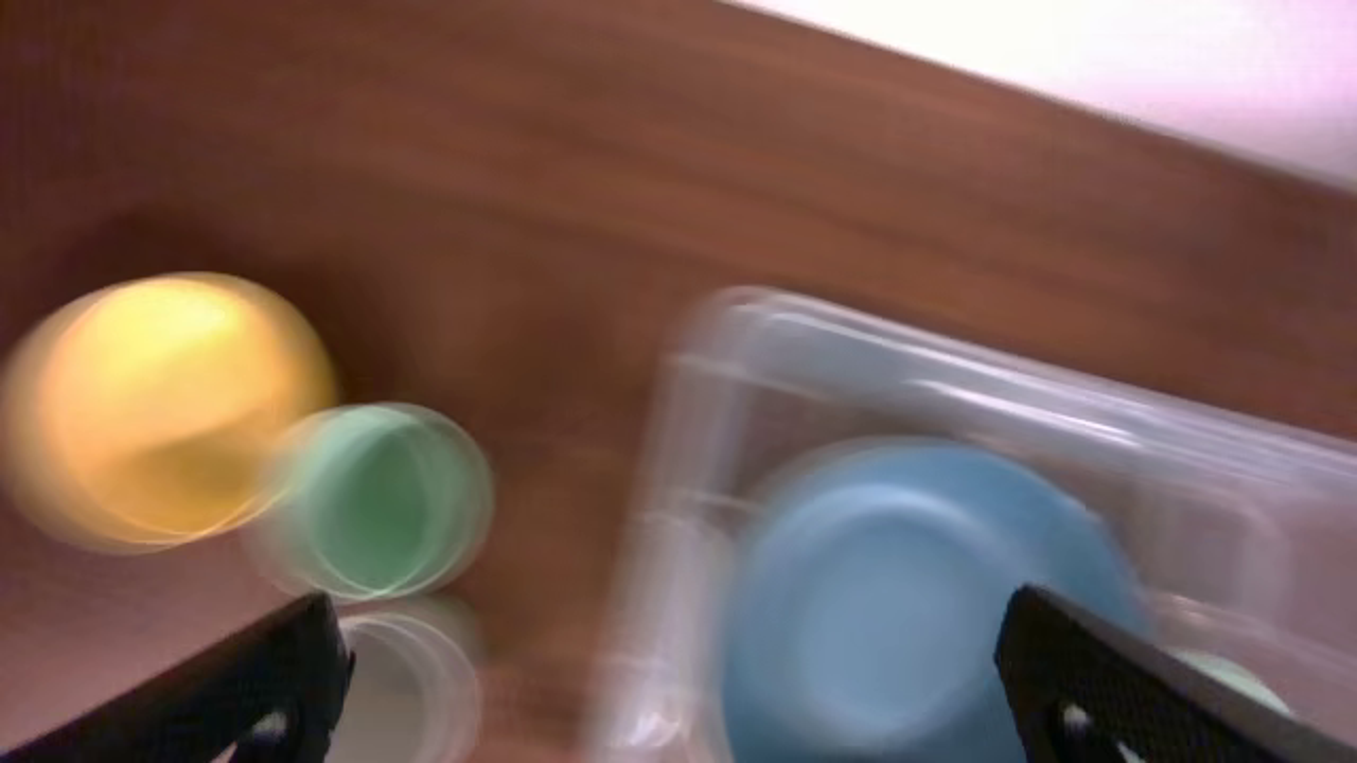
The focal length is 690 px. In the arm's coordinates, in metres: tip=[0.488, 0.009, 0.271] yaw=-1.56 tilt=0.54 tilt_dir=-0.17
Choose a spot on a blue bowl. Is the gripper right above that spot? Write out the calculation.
Blue bowl: at (906, 530)
Going straight down, the gripper lands at: (624, 485)
Gap right in the picture ≈ 0.144 m
Gap up in the picture ≈ -0.021 m
Picture right, in the arm's axes = (cos(yaw), sin(yaw)) = (cos(-1.56), sin(-1.56)) = (0.011, -1.000)
Picture up, in the arm's axes = (-sin(yaw), cos(yaw)) = (1.000, 0.011)
Move = gap right × picture right + gap up × picture up = 0.144 × (0.011, -1.000) + (-0.021) × (1.000, 0.011) = (-0.019, -0.144) m
New position = tip + move = (0.488, 0.009) + (-0.019, -0.144) = (0.469, -0.135) m
Distance to move = √((-0.019)² + (-0.144)²) = 0.145 m
Lined up (within 0.02 m)? 0.145 ≥ 0.02, so no
